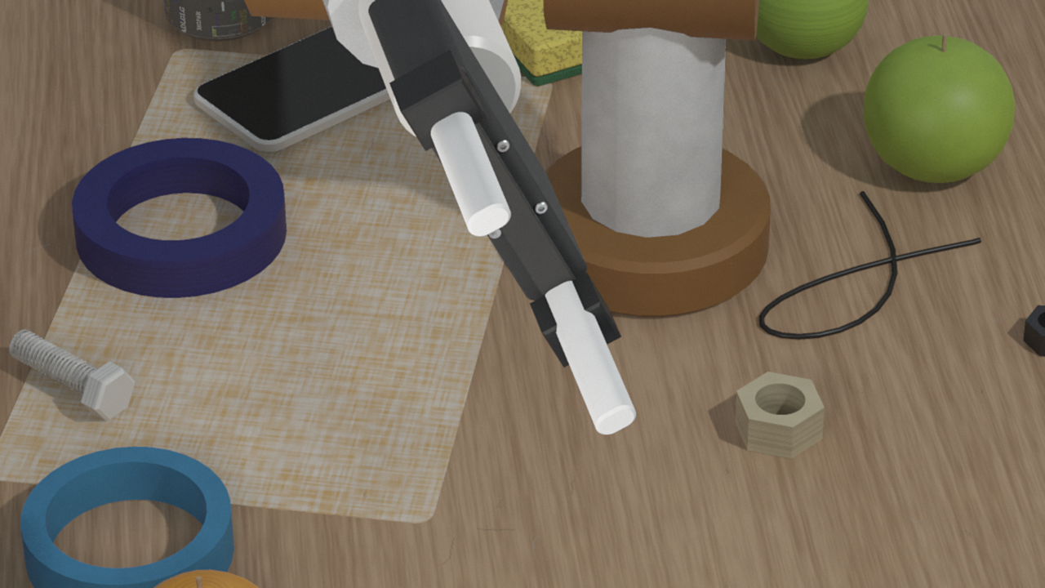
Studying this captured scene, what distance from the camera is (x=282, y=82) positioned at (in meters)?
1.87

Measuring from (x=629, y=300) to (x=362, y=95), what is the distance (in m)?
0.24

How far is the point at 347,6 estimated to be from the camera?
1320 mm

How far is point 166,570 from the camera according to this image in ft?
5.00

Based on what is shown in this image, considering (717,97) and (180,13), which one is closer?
(717,97)

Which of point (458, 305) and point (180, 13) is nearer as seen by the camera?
point (458, 305)

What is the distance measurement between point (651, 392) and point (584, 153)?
5.35 inches

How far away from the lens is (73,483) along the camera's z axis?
157.7 centimetres

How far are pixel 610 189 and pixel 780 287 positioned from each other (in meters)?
0.11

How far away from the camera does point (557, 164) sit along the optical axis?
1762 mm

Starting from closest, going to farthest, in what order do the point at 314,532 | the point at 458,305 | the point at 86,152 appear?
the point at 314,532, the point at 458,305, the point at 86,152

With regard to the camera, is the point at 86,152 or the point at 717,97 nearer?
the point at 717,97

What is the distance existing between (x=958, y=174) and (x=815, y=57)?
0.487 feet

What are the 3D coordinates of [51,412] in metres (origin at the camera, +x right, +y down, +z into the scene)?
(-0.236, 0.059, 1.653)

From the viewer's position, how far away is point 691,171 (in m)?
1.69

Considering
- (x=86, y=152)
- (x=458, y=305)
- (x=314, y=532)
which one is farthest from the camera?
(x=86, y=152)

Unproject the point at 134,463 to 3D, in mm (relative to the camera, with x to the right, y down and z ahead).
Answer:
(-186, 81, 1586)

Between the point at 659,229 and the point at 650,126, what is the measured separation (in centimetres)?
6.5

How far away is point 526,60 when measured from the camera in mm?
1881

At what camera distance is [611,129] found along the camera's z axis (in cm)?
167.7

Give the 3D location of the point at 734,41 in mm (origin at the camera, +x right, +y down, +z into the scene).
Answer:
(123, -147, 1920)

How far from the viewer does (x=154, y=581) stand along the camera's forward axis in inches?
59.78

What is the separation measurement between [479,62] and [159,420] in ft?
1.46
